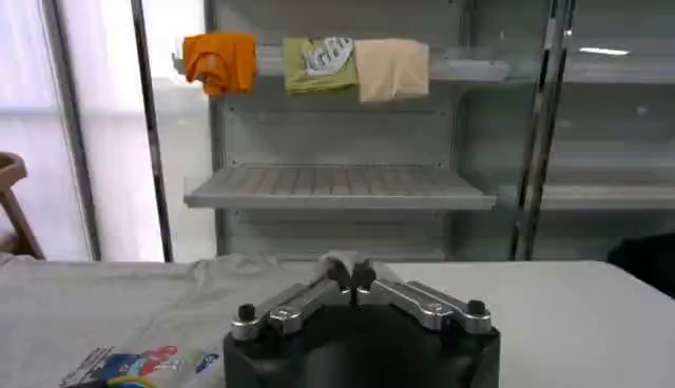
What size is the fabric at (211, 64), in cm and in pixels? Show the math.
Real size ≈ 18.0 cm
Endpoints: (185, 64), (255, 64)
Apparent size = 255 − 185 = 70 px
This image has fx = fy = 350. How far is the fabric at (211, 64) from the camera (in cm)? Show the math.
Distance from the camera = focal length × real size / apparent size = 350 × 18.0 / 70 = 90.0 cm
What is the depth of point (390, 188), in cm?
108.4
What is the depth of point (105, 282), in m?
0.416
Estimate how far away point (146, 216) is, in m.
1.634
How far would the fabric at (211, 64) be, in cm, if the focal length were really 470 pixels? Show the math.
Distance from the camera = focal length × real size / apparent size = 470 × 18.0 / 70 = 120.9 cm
